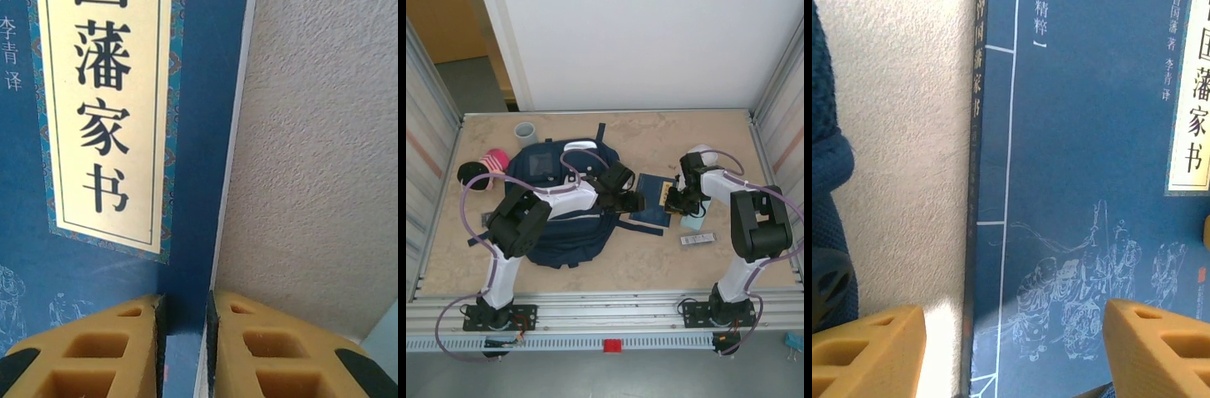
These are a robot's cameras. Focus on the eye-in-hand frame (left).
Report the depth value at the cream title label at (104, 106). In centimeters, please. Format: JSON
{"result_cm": 7.4}

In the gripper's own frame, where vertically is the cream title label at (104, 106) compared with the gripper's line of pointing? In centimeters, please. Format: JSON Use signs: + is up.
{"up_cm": 5.6}

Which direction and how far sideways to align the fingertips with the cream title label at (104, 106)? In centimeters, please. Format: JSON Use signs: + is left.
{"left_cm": 1.9}

